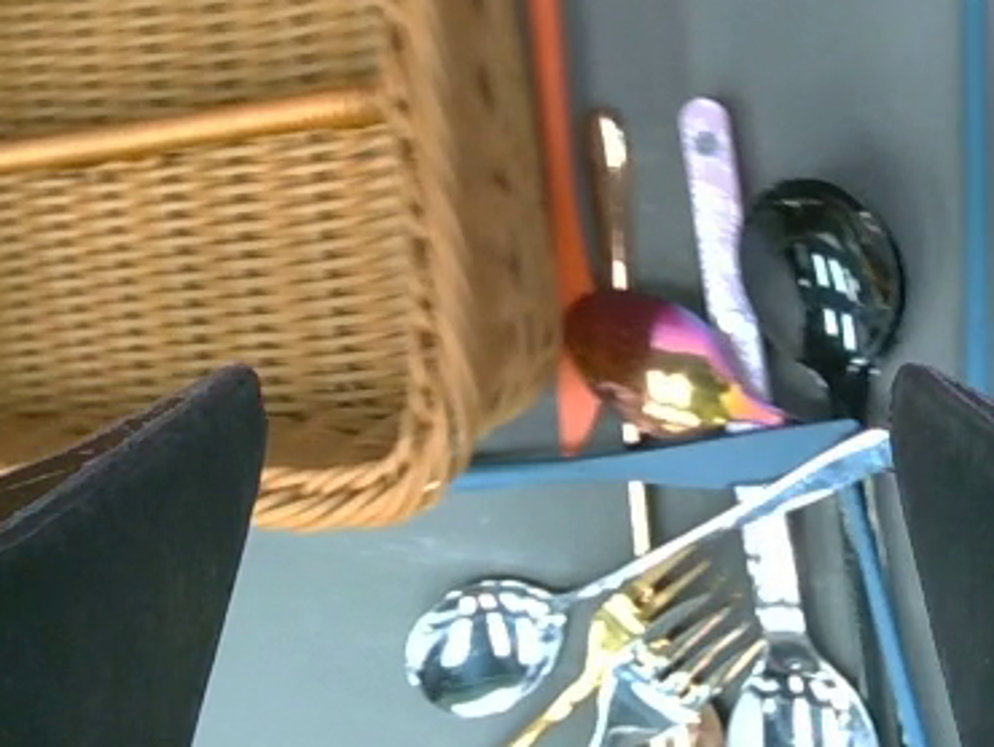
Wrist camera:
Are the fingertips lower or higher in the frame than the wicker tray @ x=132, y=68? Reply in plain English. The fingertips are lower in the frame.
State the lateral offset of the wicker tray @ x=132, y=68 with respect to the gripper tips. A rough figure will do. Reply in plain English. About 15 centimetres left.
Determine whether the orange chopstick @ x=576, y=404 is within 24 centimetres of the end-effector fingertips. Yes
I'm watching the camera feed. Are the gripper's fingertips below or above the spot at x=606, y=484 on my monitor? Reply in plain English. The gripper's fingertips appear above the spot at x=606, y=484 in the picture.
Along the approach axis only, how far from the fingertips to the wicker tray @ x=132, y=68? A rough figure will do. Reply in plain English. Approximately 18 centimetres.
